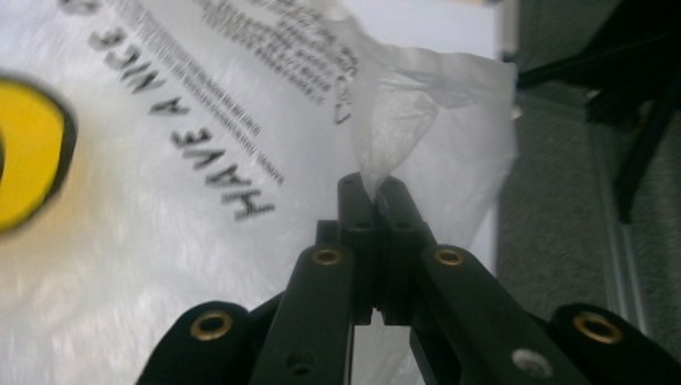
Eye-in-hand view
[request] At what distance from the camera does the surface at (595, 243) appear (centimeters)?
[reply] About 100.9 cm
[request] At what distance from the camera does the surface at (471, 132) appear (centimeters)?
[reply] About 16.2 cm
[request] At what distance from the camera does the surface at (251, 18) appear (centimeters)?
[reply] About 20.8 cm
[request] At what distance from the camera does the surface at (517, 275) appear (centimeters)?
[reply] About 94.7 cm
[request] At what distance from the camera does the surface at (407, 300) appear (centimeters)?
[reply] About 8.1 cm
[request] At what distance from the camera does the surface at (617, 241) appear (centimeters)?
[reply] About 101.8 cm
